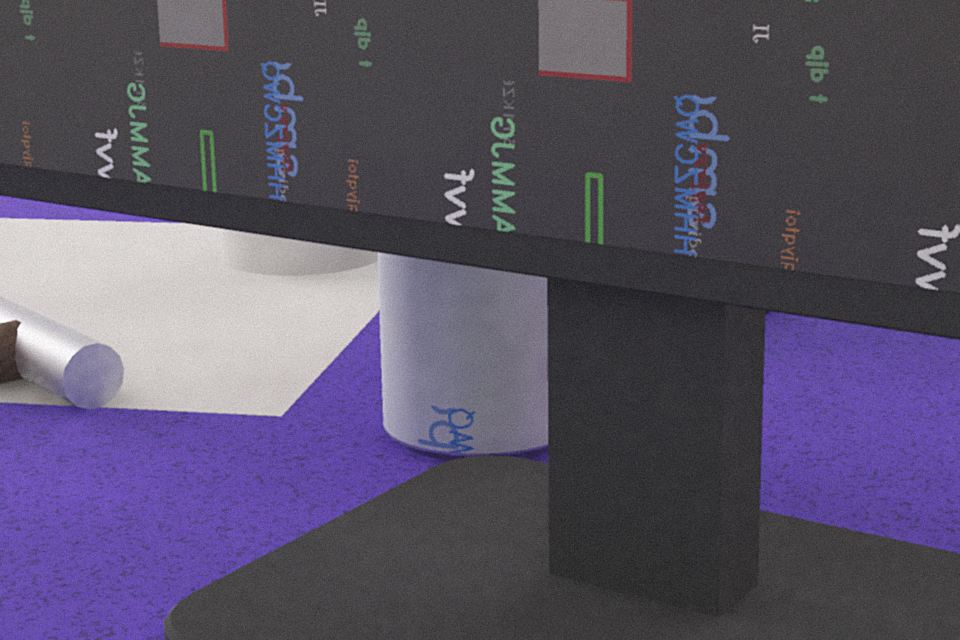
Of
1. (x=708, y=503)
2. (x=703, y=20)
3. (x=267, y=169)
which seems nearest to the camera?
(x=703, y=20)

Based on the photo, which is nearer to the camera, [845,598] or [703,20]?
[703,20]

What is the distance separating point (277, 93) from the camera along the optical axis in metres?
0.52

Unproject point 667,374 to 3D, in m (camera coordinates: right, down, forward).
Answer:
(0.051, 0.015, 0.475)

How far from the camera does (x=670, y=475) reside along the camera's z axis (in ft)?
1.58

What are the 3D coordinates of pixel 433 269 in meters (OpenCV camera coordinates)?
(-0.016, -0.018, 0.612)

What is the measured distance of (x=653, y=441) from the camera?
0.48 m

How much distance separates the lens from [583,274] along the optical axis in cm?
47.1

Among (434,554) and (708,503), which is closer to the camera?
(708,503)

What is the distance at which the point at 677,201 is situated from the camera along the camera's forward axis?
449mm

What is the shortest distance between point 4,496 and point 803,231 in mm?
313

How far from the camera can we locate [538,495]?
1.883ft

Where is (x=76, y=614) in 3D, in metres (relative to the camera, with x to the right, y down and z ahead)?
(-0.119, 0.087, 0.517)

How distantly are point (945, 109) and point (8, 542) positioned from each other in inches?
13.02

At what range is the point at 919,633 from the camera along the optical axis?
1.553 ft

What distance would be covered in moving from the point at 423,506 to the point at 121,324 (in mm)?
294

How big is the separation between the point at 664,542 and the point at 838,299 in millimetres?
96

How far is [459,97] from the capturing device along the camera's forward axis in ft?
1.57

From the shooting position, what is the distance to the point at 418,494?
1.892ft

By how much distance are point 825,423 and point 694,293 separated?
0.757 ft

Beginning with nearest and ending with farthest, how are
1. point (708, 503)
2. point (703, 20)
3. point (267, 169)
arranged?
point (703, 20), point (708, 503), point (267, 169)

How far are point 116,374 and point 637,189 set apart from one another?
31.3 centimetres

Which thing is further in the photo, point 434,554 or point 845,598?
point 434,554
